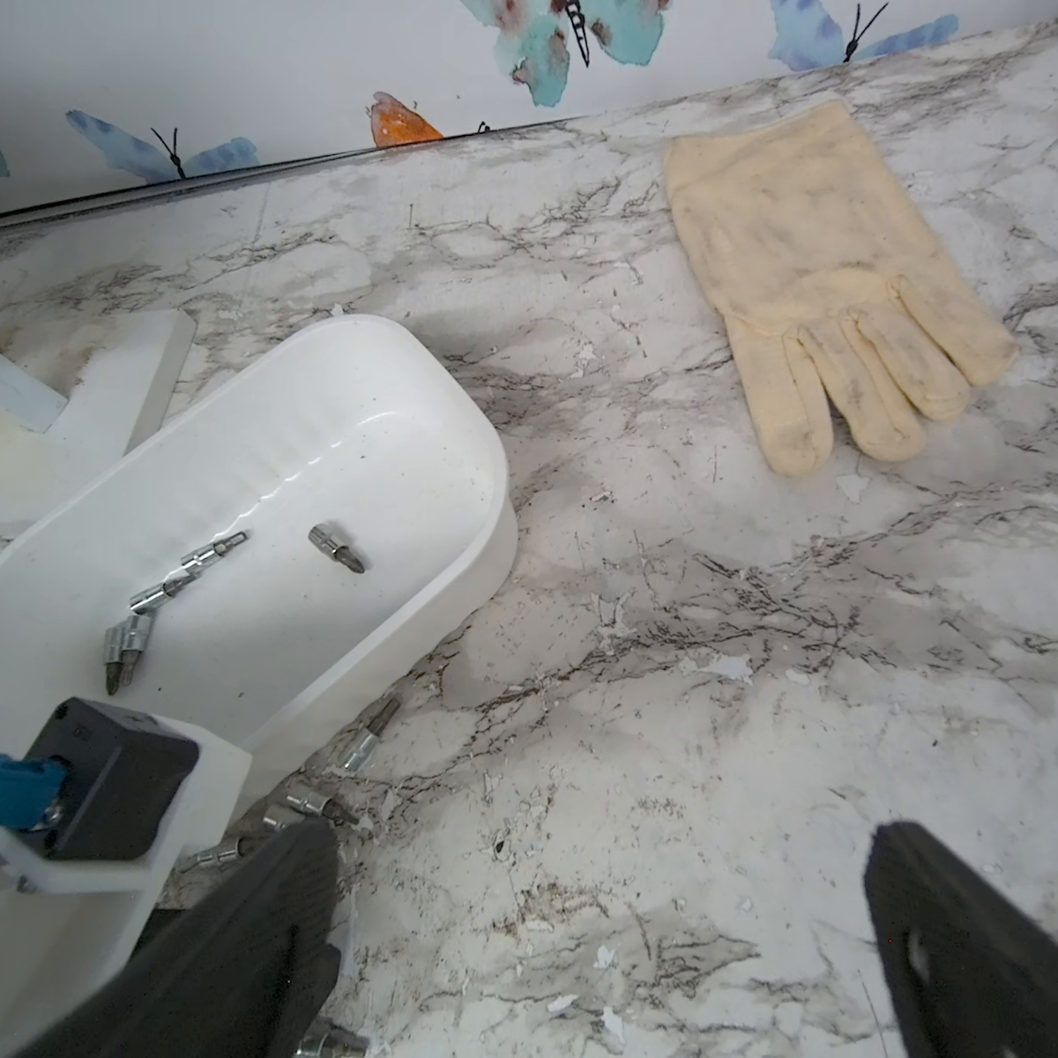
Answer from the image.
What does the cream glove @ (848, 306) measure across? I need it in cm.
About 12.8 cm.

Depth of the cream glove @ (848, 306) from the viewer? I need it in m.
About 0.327 m.

